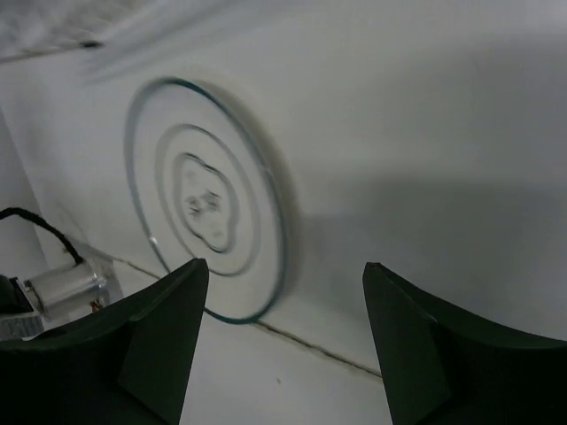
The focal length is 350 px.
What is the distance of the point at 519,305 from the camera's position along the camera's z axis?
0.437 ft

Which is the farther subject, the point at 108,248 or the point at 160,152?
the point at 108,248

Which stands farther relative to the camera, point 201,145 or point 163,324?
point 201,145

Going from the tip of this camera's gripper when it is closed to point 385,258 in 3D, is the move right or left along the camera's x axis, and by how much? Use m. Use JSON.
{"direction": "right", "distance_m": 0.049}

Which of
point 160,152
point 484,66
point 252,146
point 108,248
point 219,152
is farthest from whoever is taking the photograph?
point 108,248

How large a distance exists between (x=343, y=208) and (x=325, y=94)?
55 mm

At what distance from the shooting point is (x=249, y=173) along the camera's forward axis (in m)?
0.213

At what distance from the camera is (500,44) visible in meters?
0.111

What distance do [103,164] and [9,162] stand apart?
509 mm

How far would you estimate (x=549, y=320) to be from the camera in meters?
0.128

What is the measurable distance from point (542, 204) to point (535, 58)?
0.155ft

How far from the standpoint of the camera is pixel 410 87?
0.134 metres

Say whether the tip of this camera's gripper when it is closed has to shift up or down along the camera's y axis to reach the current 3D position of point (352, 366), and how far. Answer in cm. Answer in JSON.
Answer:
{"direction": "down", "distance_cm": 6.7}

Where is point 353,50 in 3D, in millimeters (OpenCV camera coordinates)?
(26, -69, 144)

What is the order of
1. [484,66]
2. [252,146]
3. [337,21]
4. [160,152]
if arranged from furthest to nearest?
[160,152] > [252,146] > [337,21] > [484,66]

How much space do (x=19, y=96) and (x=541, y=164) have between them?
634 mm

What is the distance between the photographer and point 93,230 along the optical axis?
0.470m

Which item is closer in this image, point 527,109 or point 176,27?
point 527,109

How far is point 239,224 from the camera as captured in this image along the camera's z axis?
23.7 centimetres

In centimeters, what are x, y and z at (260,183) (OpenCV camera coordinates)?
(-1.8, -2.0, 21.0)

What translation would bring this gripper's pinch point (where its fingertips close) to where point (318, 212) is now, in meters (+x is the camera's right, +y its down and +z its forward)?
(0.018, -0.024, 0.038)

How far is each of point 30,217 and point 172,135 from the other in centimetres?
37.2

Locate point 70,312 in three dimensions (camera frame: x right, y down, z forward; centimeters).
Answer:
(-30.7, 13.5, 48.3)

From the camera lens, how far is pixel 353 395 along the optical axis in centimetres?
21.2

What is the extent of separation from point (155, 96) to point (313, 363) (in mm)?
219

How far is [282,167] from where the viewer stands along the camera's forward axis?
194 mm

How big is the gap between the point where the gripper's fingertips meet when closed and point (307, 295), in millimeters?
72
